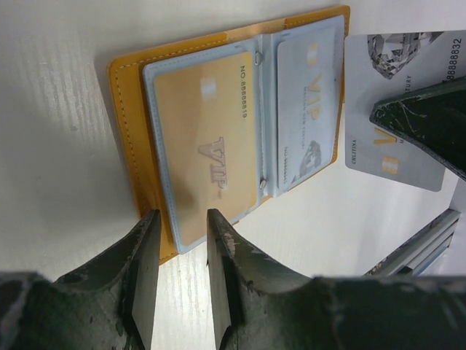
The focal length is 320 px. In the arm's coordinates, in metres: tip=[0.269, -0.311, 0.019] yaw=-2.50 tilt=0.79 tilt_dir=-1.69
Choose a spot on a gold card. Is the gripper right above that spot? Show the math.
Gold card: at (204, 91)
Where the gripper would land: (180, 213)
Gap right in the image ≈ 0.012 m
Gap up in the image ≈ 0.056 m
Image right, in the arm's axes = (cos(yaw), sin(yaw)) = (cos(-2.50), sin(-2.50)) = (-0.801, -0.598)
Image up, in the arm's axes = (-sin(yaw), cos(yaw)) = (0.598, -0.801)
Move = gap right * image right + gap up * image up = 0.012 * (-0.801, -0.598) + 0.056 * (0.598, -0.801) = (0.024, -0.052) m
Target = tip + move = (0.269, -0.311) + (0.024, -0.052) = (0.293, -0.363) m
Distance to move = sqrt(0.024^2 + (-0.052)^2) = 0.057 m
Lined up (within 0.02 m)? 0.057 >= 0.02, so no
